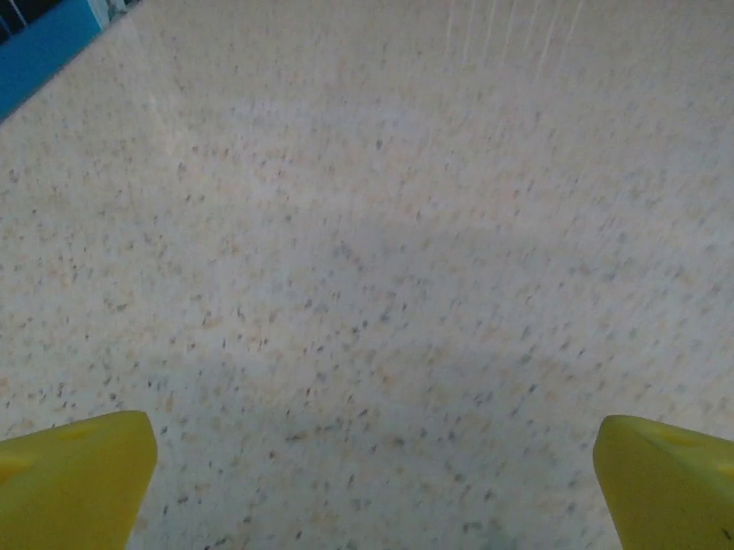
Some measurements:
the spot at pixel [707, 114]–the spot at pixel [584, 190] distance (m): 0.111
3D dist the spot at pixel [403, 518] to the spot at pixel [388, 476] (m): 0.012
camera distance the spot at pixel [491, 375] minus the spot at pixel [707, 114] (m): -0.097
